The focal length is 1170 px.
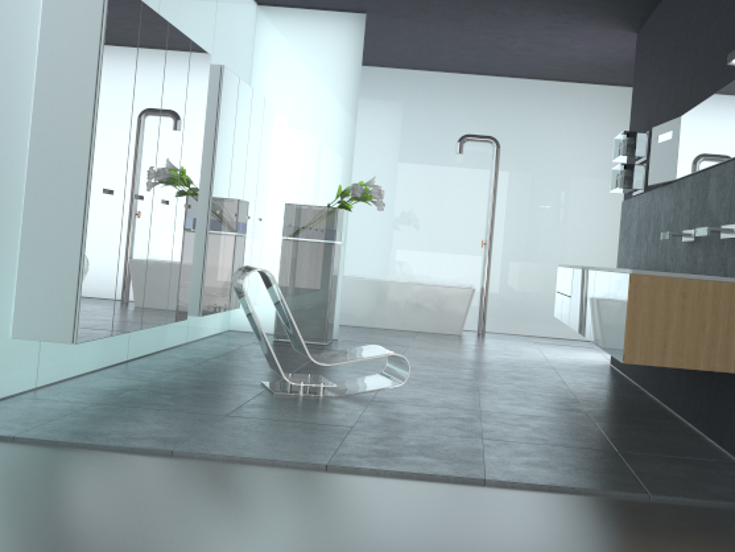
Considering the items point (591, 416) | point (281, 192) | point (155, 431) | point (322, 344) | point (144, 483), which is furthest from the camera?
point (281, 192)

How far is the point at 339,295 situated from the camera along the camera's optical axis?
13472mm

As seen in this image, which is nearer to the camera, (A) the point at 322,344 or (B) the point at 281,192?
(A) the point at 322,344

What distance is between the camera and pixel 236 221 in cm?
1148

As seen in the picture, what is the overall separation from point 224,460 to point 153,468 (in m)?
0.43

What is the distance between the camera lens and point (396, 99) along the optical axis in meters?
17.2

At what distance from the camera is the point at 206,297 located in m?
10.5

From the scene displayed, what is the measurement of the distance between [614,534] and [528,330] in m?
12.3

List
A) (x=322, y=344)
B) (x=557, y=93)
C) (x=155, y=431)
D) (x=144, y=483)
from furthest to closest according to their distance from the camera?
(x=557, y=93), (x=322, y=344), (x=155, y=431), (x=144, y=483)

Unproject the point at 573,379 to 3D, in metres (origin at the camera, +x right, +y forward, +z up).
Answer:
(1.96, 11.10, -0.99)

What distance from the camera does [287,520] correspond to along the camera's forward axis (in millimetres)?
4662

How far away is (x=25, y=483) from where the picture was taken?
497 centimetres

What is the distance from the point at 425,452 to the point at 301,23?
8.14 meters

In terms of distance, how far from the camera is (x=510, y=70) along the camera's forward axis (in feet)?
54.3

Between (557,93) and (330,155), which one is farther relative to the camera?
(557,93)

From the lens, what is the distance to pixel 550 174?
55.9 feet

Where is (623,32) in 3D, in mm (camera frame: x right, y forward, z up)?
(2923, 13128, 2780)

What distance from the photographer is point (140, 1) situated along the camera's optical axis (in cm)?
769

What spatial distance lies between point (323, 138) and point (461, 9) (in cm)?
215

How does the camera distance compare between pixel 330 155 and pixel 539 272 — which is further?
pixel 539 272

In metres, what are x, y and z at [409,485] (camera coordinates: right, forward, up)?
(0.20, 5.55, -0.98)

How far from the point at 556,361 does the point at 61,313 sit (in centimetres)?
719

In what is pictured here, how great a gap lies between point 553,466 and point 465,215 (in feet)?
36.4
